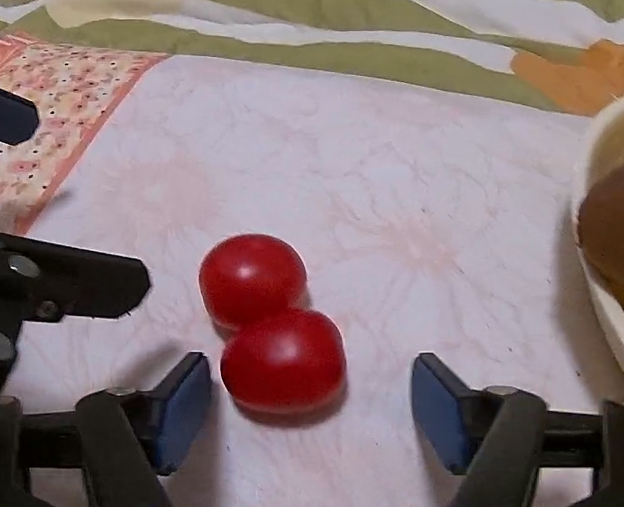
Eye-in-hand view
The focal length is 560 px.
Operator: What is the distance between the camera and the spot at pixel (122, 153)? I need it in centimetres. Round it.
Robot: 24 cm.
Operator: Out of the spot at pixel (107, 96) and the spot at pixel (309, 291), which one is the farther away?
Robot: The spot at pixel (107, 96).
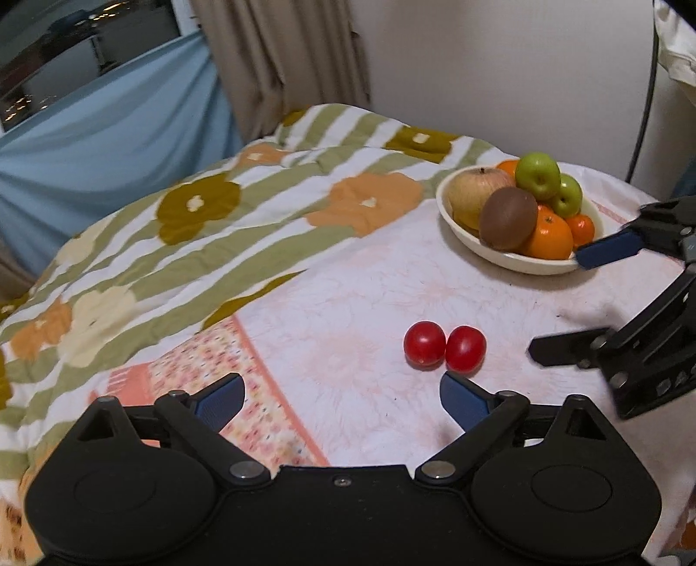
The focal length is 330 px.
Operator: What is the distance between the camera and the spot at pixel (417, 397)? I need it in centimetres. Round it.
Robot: 22 cm.
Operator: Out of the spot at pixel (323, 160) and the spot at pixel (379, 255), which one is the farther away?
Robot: The spot at pixel (323, 160).
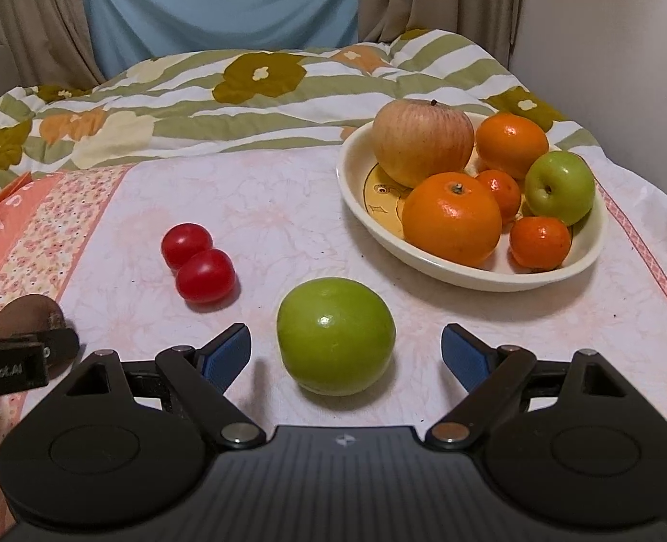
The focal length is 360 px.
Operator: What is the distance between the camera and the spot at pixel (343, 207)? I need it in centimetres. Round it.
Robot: 25 cm.
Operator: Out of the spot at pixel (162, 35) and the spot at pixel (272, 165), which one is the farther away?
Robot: The spot at pixel (162, 35).
